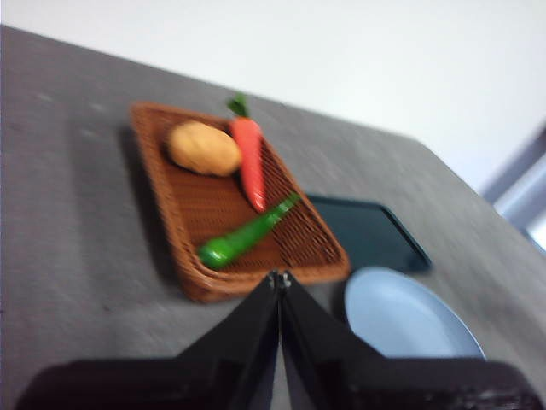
### To grasp the potato seen at 203,148, what opening width is needed?
~0.060 m

### Let me know the length of the potato seen at 203,148.
~0.096 m

### How much distance lies between the wicker basket seen at 188,257 and the carrot seen at 249,154, point to point?
~0.225 m

### I'm trying to tell which is farther from the camera, the wicker basket seen at 188,257 or the carrot seen at 249,154.
The carrot

